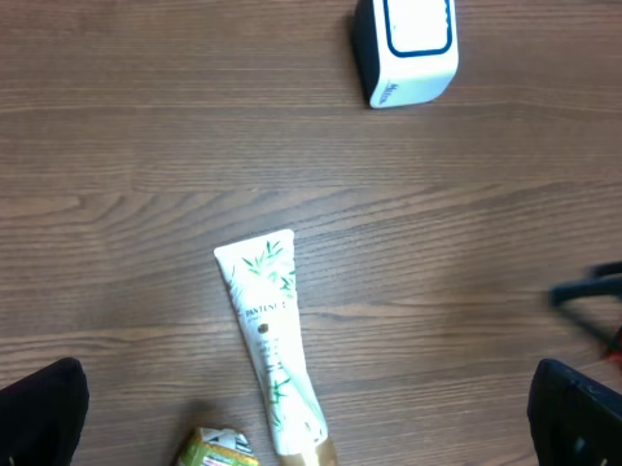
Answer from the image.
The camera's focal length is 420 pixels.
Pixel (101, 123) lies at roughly 15.6 in from the camera.
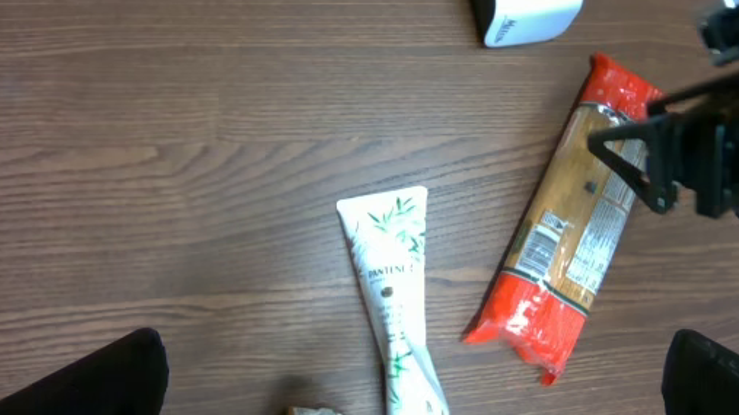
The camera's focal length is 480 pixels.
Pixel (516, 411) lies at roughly 15.8 in from the camera.
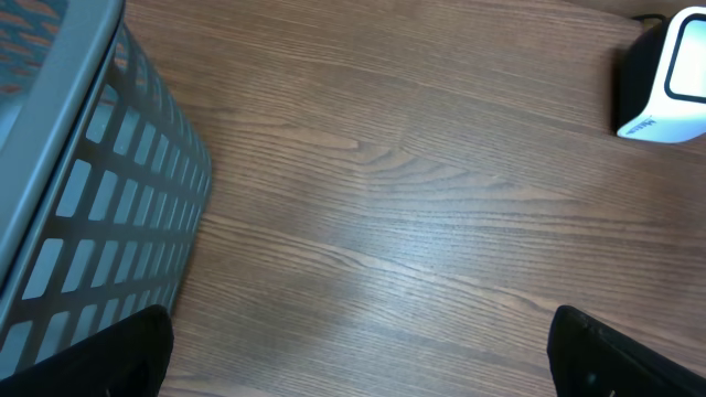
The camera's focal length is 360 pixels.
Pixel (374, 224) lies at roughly 15.7 in from the camera.
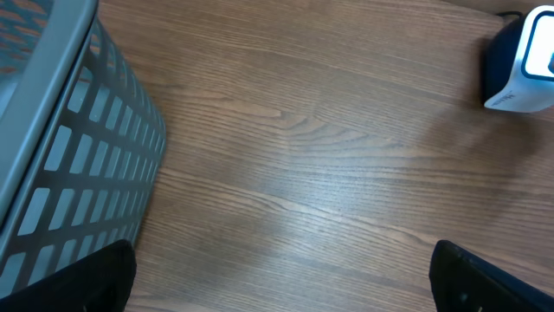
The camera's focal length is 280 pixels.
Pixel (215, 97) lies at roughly 16.1 in from the camera.
